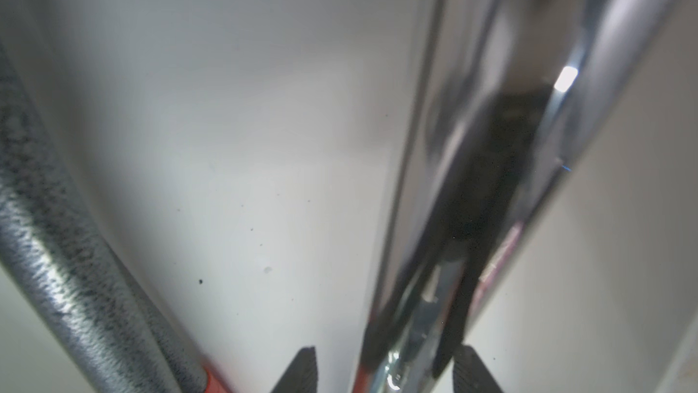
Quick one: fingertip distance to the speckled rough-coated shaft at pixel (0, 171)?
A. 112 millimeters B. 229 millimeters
A

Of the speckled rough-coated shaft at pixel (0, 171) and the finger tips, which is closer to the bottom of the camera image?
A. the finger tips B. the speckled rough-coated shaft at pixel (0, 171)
A

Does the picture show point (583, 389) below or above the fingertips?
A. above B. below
B

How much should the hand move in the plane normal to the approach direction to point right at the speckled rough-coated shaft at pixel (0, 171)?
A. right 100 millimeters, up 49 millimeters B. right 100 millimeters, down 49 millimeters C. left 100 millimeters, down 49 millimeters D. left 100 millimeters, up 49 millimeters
D

